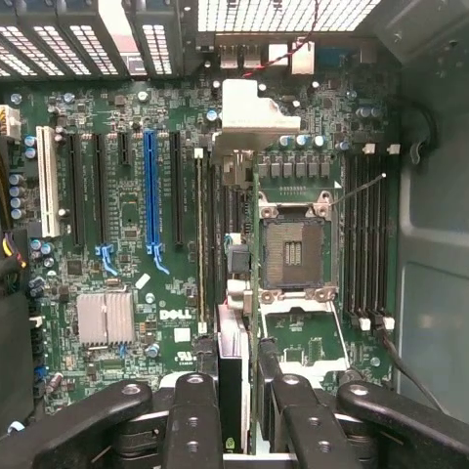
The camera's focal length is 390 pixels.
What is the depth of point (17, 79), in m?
0.30
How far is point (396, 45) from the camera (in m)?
0.26
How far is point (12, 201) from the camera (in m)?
0.30
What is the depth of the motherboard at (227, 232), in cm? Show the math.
Physical size ≈ 30.6 cm
Endpoints: (29, 249), (395, 219)
Apparent size = √((395 - 29)² + (249 - 219)²) = 367 px
Depth = focal length · physical size / apparent size = 390 · 30.6 / 367 = 32.5 cm
